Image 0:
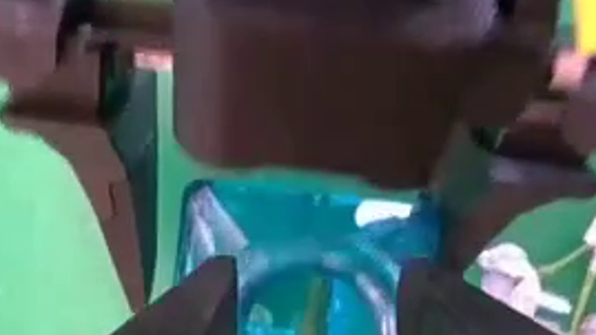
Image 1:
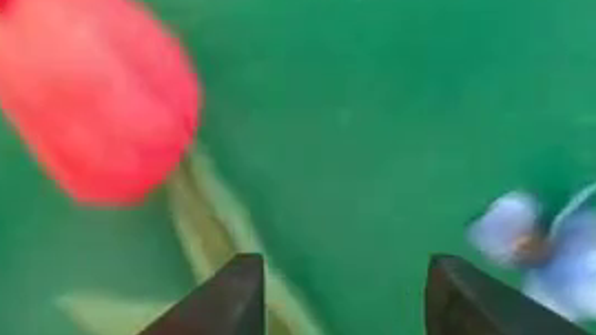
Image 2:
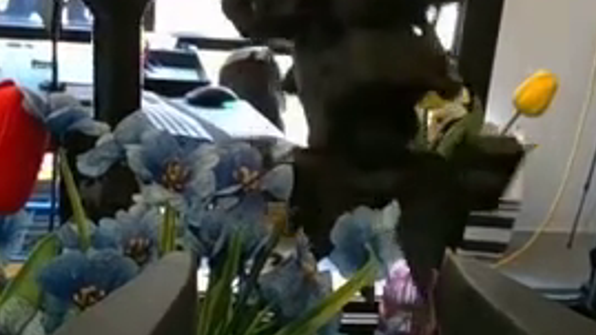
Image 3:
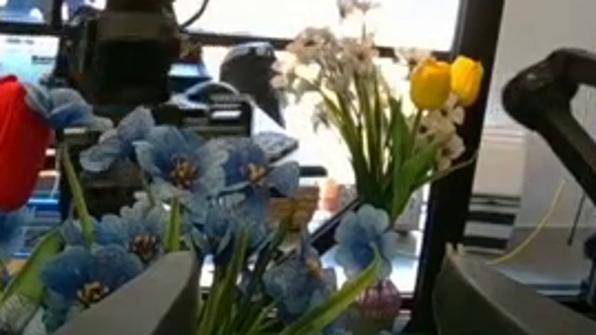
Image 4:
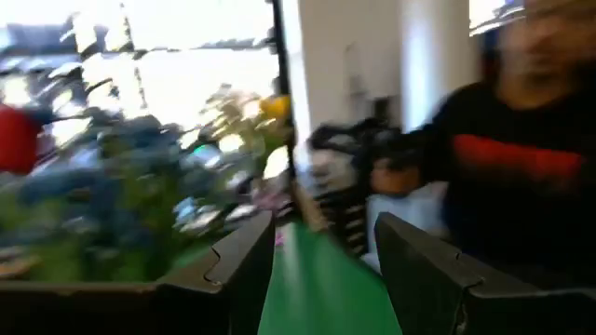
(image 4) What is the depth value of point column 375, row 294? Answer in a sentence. From the lens, point column 375, row 294 is about 507 millimetres away.
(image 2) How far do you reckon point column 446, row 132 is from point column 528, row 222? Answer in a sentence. The distance of point column 446, row 132 from point column 528, row 222 is about 3416 millimetres.
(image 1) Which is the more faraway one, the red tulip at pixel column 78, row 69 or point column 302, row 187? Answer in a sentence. Checking the red tulip at pixel column 78, row 69 against point column 302, row 187, the farther from the camera turns out to be point column 302, row 187.
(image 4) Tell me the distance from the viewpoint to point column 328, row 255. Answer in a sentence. The z-distance from the camera to point column 328, row 255 is 634 millimetres.
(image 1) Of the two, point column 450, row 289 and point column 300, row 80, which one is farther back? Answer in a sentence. Of point column 450, row 289 and point column 300, row 80, the one farther from the camera is point column 300, row 80.
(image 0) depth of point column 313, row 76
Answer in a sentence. The camera is separated from point column 313, row 76 by 123 millimetres.
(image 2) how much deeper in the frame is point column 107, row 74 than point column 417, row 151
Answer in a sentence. Behind point column 417, row 151, at a greater camera distance, sits point column 107, row 74, by 278 millimetres.
